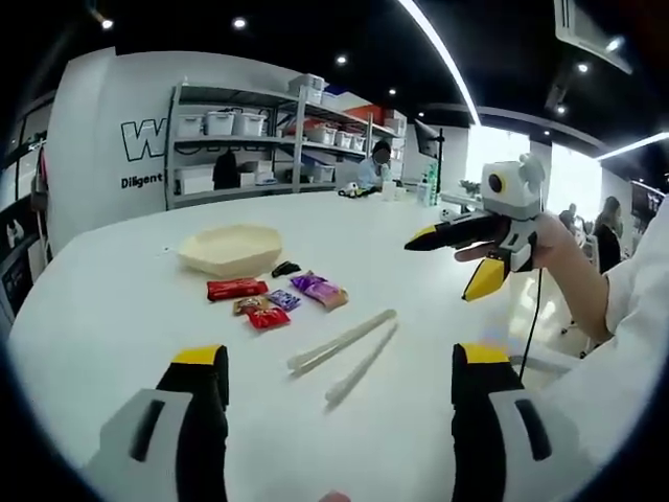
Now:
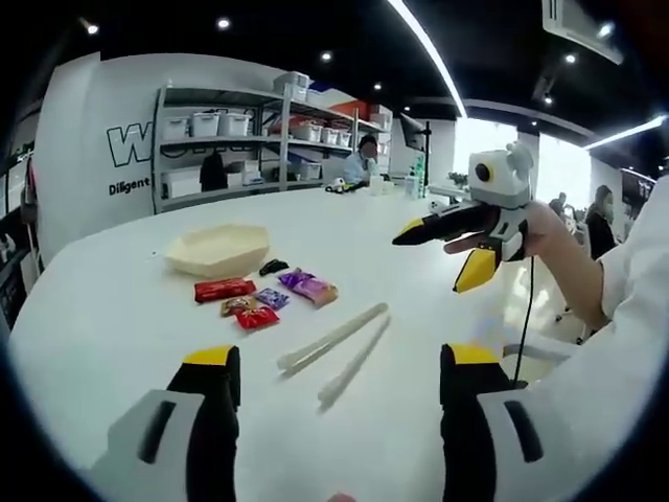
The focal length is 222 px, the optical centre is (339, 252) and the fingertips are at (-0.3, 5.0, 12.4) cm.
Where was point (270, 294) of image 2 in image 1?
[281, 295]
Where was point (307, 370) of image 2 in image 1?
[315, 371]
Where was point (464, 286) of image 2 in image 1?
[473, 294]
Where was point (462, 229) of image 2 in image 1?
[473, 238]
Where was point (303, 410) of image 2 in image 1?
[310, 409]
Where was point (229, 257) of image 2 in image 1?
[242, 257]
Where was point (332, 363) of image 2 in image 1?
[340, 365]
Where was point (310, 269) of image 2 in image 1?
[322, 273]
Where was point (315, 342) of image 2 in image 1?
[324, 344]
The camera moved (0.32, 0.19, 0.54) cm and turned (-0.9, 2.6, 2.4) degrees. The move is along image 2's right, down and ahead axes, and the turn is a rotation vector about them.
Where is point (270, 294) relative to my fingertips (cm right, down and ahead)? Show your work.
Same point in image 1: (281, 295)
Lens distortion: small
Corrected for the turn = (281, 295) rotated by (0.9, -2.6, -2.4) degrees = (272, 295)
Shift in x = 272 - 270 = 2 px, too small to triangulate
Depth by eye ≈ 26.3 cm
Right of the camera ≈ -8.6 cm
Down from the camera ≈ 5.2 cm
Offset = (right, down, depth) - fingertips = (-8.6, 5.2, 26.3) - (-0.3, 5.0, 12.4) = (-8.3, 0.2, 13.9) cm
Is that point where the fingertips would close? no
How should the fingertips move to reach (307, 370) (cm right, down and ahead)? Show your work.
Same point in image 1: (315, 371)
Lens distortion: too large to triangulate
Depth by eye ≈ 16.9 cm
Right of the camera ≈ -2.7 cm
Down from the camera ≈ 10.1 cm
Offset = (right, down, depth) - fingertips = (-2.7, 10.1, 16.9) - (-0.3, 5.0, 12.4) = (-2.4, 5.1, 4.5) cm
Is that point where the fingertips would close? no
